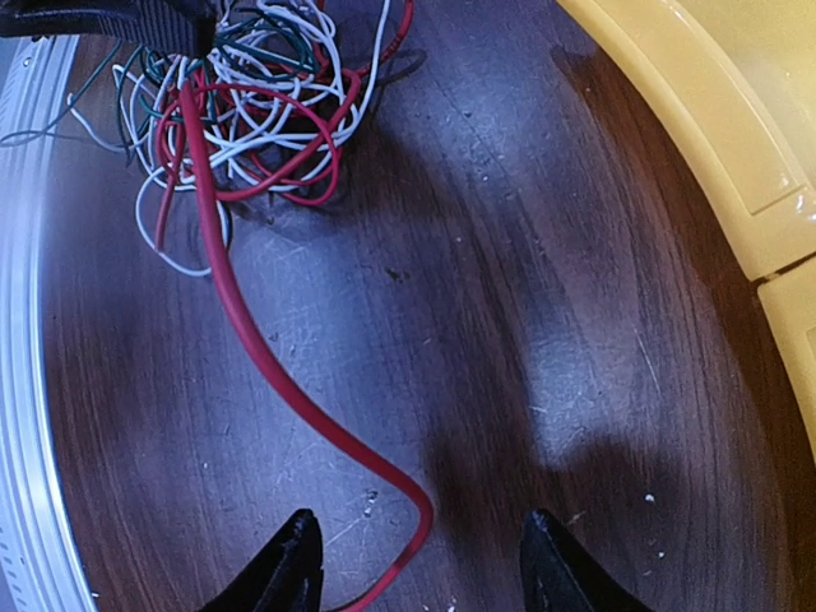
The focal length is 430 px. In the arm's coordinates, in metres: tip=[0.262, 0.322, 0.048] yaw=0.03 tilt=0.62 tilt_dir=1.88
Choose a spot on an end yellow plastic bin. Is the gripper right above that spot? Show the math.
End yellow plastic bin: pixel (723, 69)
Where the gripper would land: (443, 496)
Offset right in the picture ~ 0.086 m
Offset up in the picture ~ 0.110 m
Picture right, in the arm's axes = (cos(yaw), sin(yaw)) = (cos(0.03), sin(0.03)) = (1.000, 0.030)
Picture up, in the arm's axes = (-sin(yaw), cos(yaw)) = (-0.030, 1.000)
Move = offset right * picture right + offset up * picture up = 0.086 * (1.000, 0.030) + 0.110 * (-0.030, 1.000) = (0.083, 0.113) m
Target = tip + move = (0.262, 0.322) + (0.083, 0.113) = (0.345, 0.435) m
Length of the move = sqrt(0.083**2 + 0.113**2) = 0.140 m
Lined up (within 0.02 m)? 0.140 >= 0.02, so no
